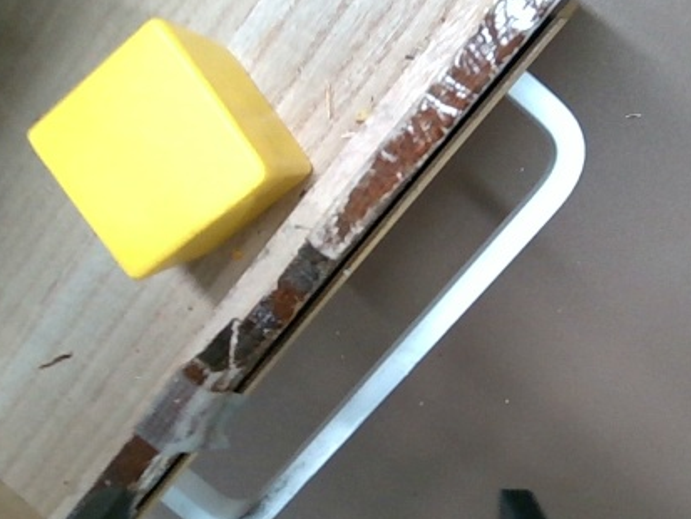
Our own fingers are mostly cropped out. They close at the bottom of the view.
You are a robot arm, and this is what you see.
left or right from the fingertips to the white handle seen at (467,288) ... right
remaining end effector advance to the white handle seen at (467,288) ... 3.1 cm
